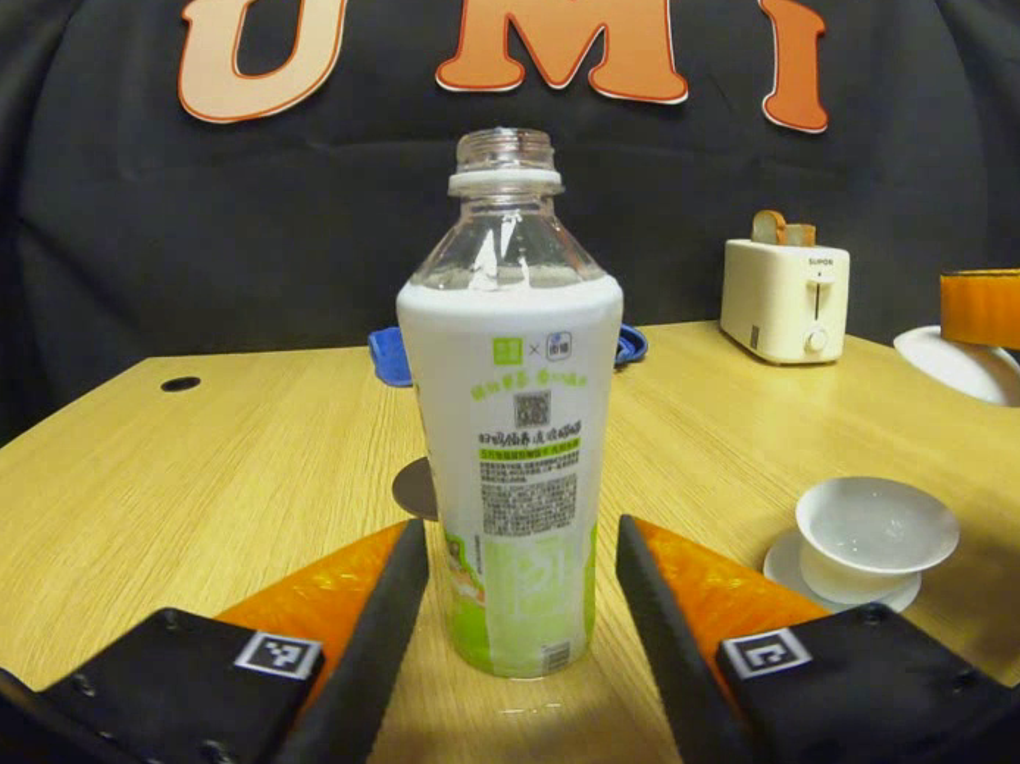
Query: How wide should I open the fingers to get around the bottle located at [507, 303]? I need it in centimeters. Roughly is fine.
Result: Best guess: 5 cm.
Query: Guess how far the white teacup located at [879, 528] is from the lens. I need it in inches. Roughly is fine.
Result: Approximately 6 in.
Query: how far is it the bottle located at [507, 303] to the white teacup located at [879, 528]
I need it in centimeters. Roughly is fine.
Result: They're about 21 cm apart.
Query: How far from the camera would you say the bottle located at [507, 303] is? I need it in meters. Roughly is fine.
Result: I'd say 0.09 m.
